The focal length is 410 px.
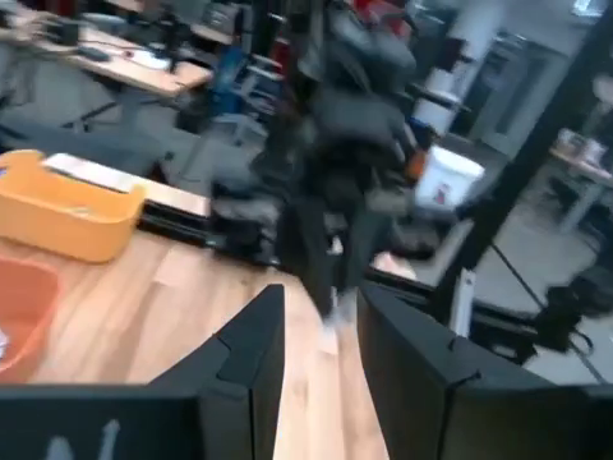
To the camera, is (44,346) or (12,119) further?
(12,119)

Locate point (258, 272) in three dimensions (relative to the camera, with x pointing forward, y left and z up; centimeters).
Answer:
(67.7, 8.0, -7.0)

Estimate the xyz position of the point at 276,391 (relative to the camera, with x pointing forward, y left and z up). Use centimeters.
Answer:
(8.6, 0.6, -3.4)

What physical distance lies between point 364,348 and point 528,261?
409.7cm

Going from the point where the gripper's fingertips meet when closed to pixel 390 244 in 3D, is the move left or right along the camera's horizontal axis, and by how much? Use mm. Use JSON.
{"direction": "right", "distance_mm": 59}

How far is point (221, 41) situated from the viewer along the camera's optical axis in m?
3.537

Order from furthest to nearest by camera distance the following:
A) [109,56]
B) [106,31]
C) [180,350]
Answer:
[106,31] → [109,56] → [180,350]

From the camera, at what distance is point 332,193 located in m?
0.294

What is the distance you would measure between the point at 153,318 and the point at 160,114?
3.520 metres

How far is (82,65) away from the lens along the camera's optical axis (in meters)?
1.639

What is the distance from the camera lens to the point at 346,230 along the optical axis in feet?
0.963

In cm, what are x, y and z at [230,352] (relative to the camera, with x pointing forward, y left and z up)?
(6.7, 1.3, -2.0)

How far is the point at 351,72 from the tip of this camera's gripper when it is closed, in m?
0.247

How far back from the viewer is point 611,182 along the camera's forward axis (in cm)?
447.1

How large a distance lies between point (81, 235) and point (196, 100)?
1695 mm

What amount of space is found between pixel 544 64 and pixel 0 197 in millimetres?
5569

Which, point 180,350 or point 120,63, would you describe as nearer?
point 180,350

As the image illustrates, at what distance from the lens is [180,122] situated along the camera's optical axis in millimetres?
1879

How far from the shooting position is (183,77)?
6.370 feet

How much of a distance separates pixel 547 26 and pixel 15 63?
5080mm

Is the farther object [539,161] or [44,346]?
[539,161]

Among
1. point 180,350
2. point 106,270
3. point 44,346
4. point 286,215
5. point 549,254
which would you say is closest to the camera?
point 286,215

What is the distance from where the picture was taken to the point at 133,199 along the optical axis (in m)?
0.616

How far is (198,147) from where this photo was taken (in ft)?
10.966

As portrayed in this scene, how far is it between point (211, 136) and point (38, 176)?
10.460 ft

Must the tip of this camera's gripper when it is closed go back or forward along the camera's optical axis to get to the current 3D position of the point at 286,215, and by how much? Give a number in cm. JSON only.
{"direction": "forward", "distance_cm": 17.8}

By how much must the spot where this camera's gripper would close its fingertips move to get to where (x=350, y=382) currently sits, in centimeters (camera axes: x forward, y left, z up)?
(43.0, -5.2, -17.9)
